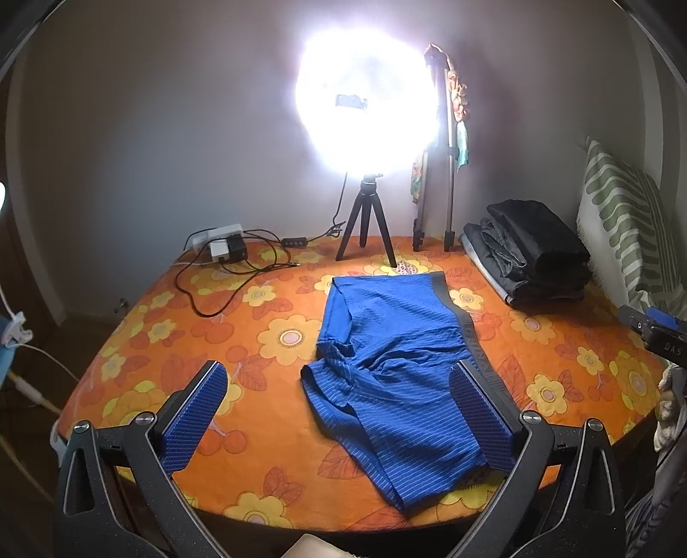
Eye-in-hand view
Say whether the orange flowered cloth at 172,344 is located less than 50cm from the camera that shot this. Return a boolean.
True
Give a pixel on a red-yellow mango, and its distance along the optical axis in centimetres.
I'd need a view that shows the red-yellow mango, and this one doesn't.
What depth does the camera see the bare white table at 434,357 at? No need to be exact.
I can't spot any bare white table.
From where this photo was taken, how far away is the small tripod at 365,223? No need to be exact.
The image puts the small tripod at 365,223 at a depth of 55cm.
